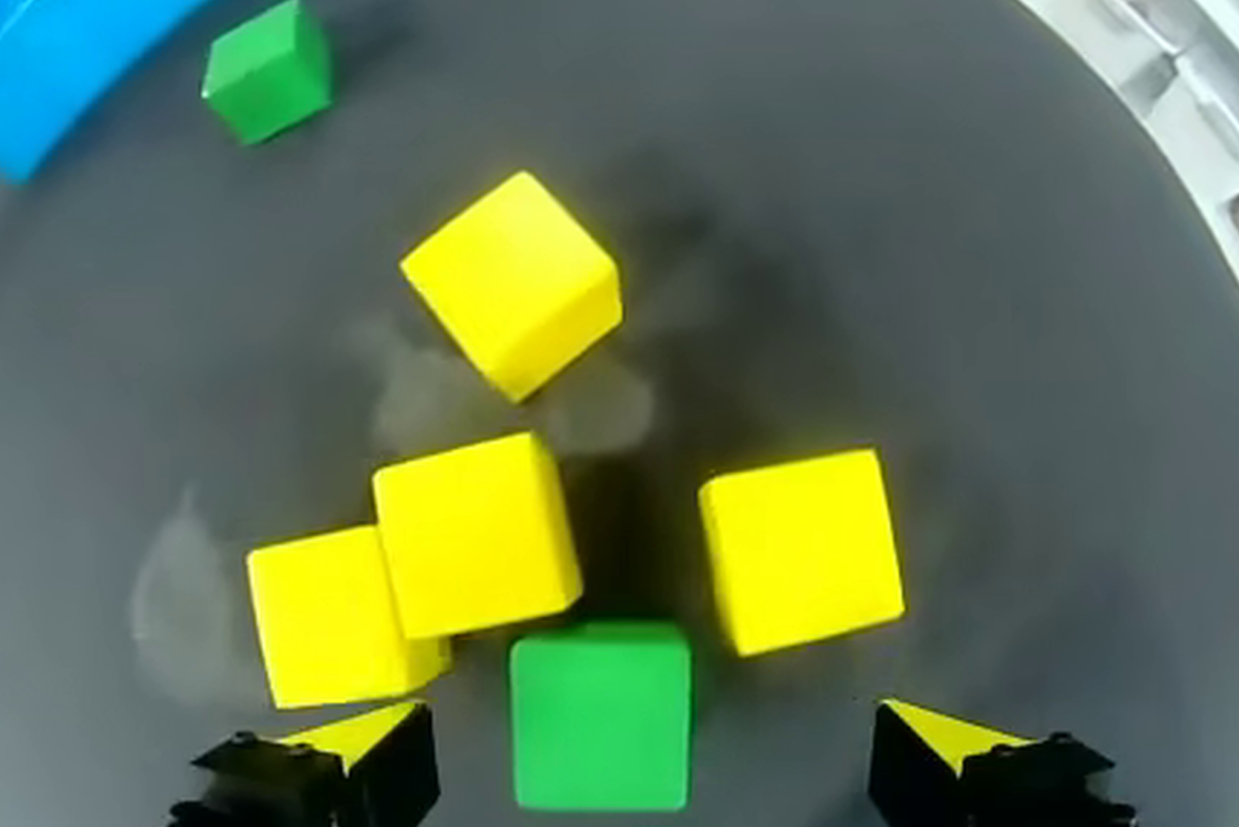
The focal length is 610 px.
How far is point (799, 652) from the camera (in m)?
0.125
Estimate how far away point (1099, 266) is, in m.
0.135
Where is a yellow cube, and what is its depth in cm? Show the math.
Pixel: (476, 534)
Opposite edges: (456, 449), (495, 623)
Apparent span = √((495 - 456)² + (623 - 449)²) = 178 px
Physical span ≈ 2.9 cm
Depth = focal length · physical span / apparent span = 610 · 2.9 / 178 = 9.9 cm
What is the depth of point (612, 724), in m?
0.094
